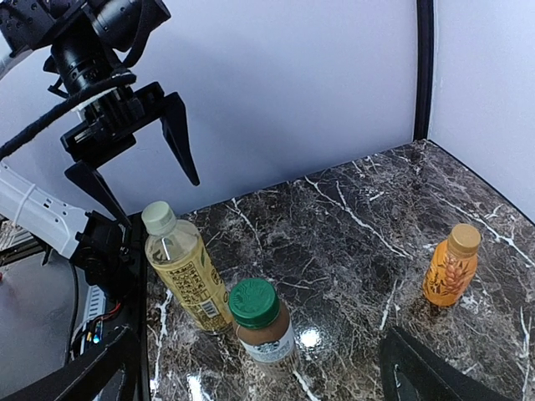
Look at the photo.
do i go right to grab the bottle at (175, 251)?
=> No.
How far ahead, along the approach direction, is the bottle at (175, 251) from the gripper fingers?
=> 15.6 centimeters.
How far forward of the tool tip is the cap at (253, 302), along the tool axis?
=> 9.6 centimeters.
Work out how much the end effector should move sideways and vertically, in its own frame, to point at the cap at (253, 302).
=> Left 0.5 centimeters, down 7.6 centimeters.
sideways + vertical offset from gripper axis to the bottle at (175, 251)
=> Left 8.2 centimeters, down 7.0 centimeters.
